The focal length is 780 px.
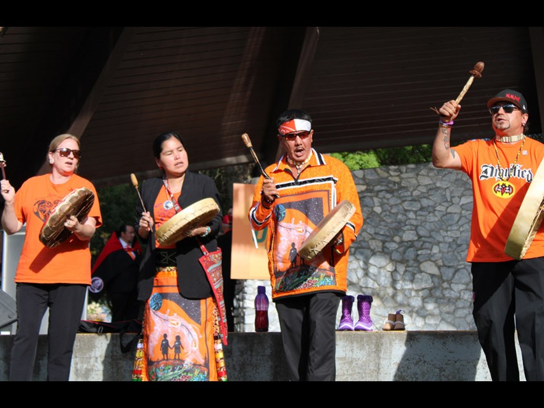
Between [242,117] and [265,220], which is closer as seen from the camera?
[265,220]

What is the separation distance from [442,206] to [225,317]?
684 centimetres

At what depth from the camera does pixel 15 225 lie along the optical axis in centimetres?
500

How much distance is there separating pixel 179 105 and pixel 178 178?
11.9ft

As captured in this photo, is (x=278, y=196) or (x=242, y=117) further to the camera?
(x=242, y=117)

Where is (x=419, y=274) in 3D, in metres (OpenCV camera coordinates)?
(2.09, 0.99, 11.02)

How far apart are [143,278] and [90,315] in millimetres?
15617

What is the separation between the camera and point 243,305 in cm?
1061

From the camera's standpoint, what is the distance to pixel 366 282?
36.0ft

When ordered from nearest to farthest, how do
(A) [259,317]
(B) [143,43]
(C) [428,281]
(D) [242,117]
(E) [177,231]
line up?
(E) [177,231] < (A) [259,317] < (B) [143,43] < (D) [242,117] < (C) [428,281]

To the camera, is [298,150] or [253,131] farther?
[253,131]

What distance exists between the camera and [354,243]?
438 inches

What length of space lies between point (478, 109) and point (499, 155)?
16.0 feet

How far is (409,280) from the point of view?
11018 millimetres

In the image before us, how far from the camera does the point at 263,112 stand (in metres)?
9.24

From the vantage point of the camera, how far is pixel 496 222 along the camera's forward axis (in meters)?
4.44

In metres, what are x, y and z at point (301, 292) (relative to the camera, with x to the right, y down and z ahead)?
(0.17, 0.51, 4.48)

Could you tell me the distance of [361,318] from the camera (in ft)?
19.6

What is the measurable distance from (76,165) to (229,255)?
13.7 ft

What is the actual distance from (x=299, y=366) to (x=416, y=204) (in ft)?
22.7

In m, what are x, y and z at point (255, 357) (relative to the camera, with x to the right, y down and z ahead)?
(-0.12, 1.10, 5.61)

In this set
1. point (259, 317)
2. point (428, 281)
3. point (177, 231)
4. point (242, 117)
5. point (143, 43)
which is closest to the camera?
point (177, 231)

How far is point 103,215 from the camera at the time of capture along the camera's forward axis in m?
16.8
